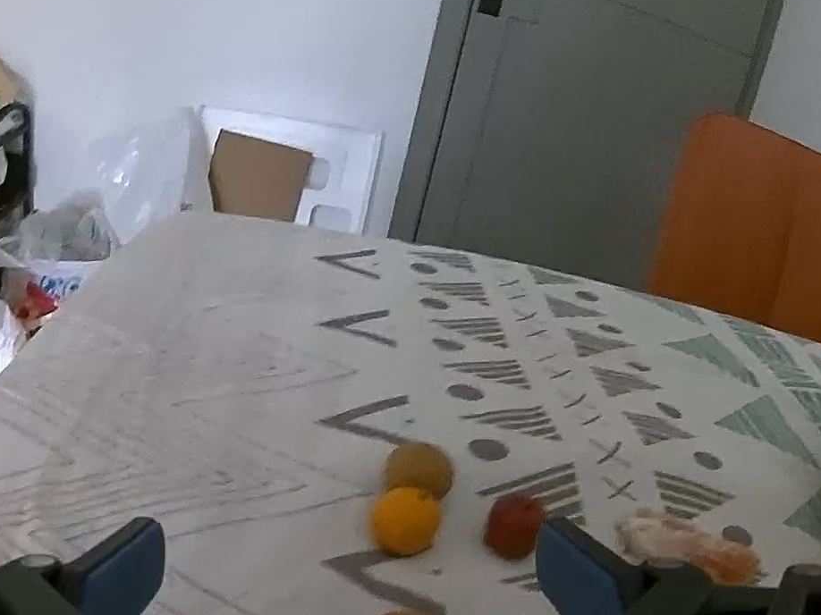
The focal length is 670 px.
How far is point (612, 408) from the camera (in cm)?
34.4
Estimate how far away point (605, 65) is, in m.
1.481
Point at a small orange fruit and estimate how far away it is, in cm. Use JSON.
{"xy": [403, 521], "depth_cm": 23.4}
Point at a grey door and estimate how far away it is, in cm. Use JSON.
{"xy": [612, 5], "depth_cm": 139.4}
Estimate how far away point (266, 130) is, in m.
1.579
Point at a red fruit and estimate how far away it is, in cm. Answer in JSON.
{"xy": [515, 526], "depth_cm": 24.5}
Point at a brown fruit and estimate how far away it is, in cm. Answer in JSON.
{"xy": [419, 470], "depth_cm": 25.4}
